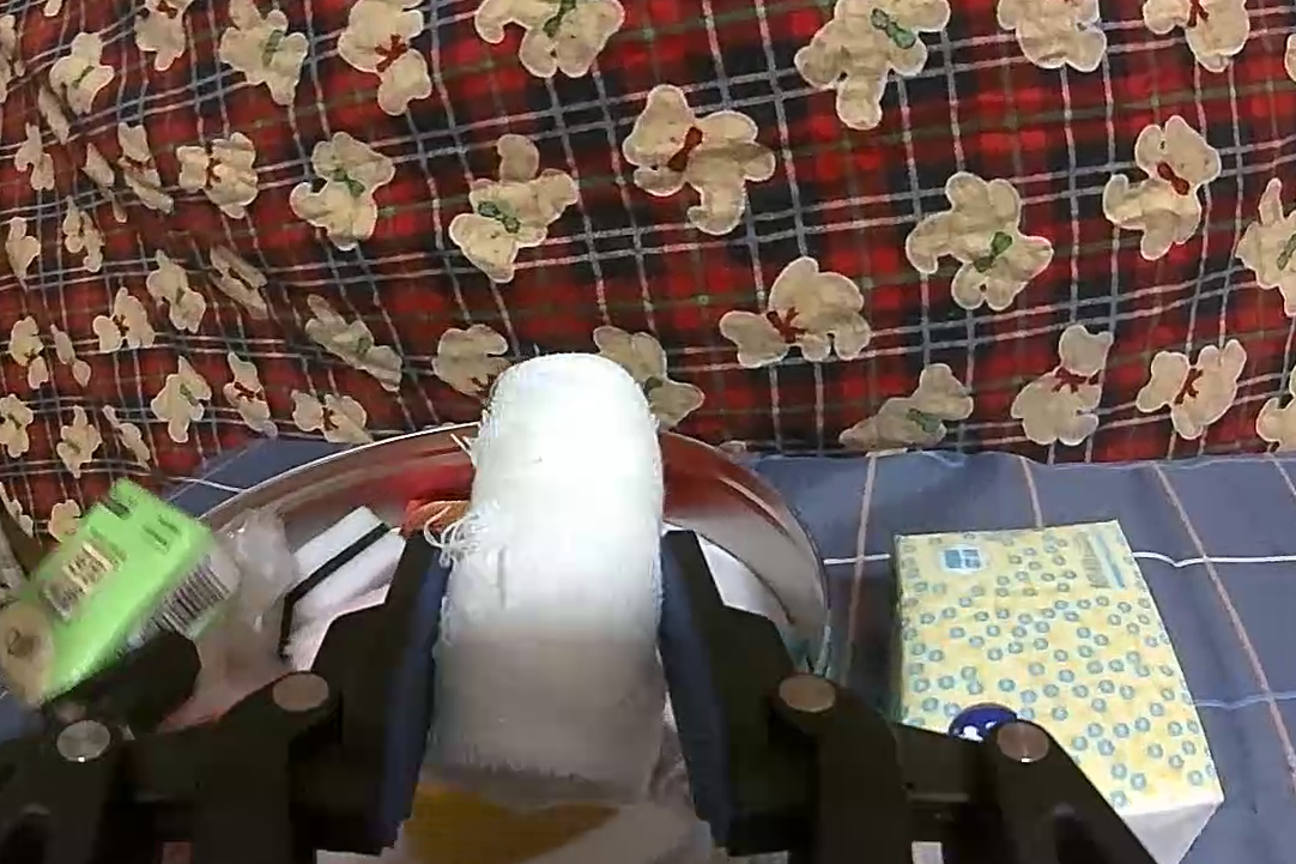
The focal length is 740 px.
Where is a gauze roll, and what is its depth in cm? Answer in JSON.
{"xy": [547, 636], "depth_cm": 10.1}
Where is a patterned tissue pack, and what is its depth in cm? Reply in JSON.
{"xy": [1047, 626], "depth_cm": 17.0}
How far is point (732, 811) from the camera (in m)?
0.06
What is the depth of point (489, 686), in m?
0.10
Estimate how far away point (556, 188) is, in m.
0.38
